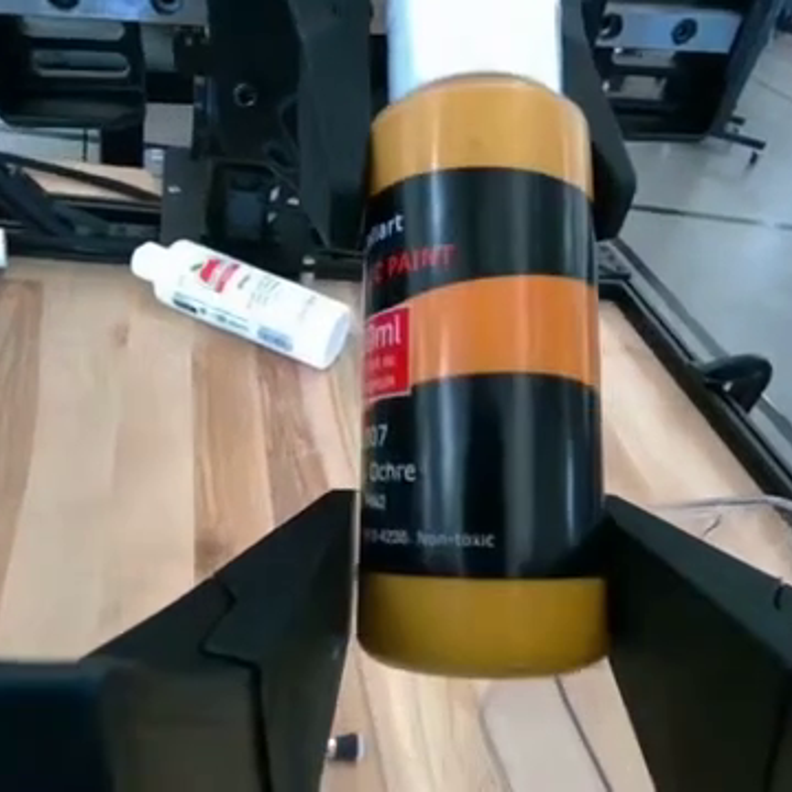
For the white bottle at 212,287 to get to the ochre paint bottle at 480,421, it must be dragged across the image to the right.
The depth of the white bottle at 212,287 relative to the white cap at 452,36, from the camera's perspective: farther.
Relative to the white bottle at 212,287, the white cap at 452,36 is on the right in the image.
